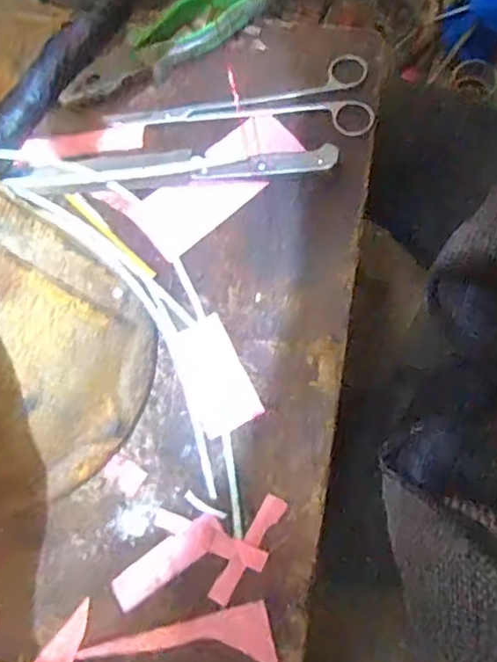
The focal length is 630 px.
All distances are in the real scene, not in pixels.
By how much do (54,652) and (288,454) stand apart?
0.186m

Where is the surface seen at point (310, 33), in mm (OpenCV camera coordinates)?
(52, -249, 502)

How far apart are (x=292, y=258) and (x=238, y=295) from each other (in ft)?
0.160

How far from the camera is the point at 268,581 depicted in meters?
0.432

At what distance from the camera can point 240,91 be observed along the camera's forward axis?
0.506 metres

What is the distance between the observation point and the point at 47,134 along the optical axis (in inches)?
20.82

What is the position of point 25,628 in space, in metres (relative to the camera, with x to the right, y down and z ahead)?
(-0.140, 0.188, 0.456)

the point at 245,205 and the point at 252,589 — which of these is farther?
the point at 245,205

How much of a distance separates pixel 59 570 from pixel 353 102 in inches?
15.64

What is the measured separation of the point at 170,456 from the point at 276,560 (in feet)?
0.328

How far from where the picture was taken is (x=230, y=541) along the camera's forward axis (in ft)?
1.447

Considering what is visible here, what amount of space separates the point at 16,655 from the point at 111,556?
0.079m

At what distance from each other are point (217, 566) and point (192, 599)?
0.96 inches

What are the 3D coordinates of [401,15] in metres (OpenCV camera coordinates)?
(0.250, -0.521, 0.971)

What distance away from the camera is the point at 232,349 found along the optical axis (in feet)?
1.521

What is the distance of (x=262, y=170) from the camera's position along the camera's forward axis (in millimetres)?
468

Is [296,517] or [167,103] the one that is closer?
[296,517]

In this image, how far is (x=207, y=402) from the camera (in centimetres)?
46.2

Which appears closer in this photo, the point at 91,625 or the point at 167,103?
the point at 91,625

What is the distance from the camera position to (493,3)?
0.830 metres

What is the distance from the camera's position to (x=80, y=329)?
391 millimetres
